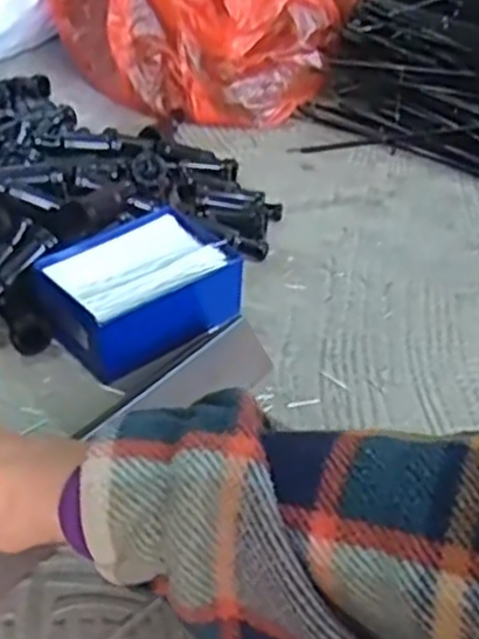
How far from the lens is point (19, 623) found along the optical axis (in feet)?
1.163

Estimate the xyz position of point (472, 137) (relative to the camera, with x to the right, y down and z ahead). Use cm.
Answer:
(20.4, -15.9, 72.3)

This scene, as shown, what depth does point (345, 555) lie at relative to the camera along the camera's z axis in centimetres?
28.9

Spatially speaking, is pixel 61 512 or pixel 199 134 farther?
pixel 199 134

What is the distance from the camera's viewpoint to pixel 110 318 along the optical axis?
455 millimetres

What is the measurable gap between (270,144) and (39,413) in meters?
0.386

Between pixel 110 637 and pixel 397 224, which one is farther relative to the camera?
pixel 397 224

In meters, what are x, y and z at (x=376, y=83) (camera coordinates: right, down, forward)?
(0.128, -0.220, 0.772)

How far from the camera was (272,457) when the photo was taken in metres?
0.315

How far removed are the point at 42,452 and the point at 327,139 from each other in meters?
0.501

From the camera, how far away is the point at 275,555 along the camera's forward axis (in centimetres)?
28.9

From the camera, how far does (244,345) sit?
489 millimetres

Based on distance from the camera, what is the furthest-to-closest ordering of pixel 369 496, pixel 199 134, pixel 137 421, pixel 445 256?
pixel 199 134, pixel 445 256, pixel 137 421, pixel 369 496

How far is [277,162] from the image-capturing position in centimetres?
71.9

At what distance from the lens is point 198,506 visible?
0.300 metres

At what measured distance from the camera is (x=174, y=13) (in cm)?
75.0

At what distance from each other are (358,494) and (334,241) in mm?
345

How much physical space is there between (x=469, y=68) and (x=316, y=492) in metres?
0.568

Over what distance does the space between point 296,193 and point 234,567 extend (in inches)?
16.52

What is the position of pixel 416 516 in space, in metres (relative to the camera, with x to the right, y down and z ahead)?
(0.062, 0.069, 0.284)

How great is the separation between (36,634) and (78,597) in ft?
0.082

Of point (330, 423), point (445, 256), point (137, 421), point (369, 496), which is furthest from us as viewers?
point (445, 256)

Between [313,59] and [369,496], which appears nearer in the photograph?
[369,496]
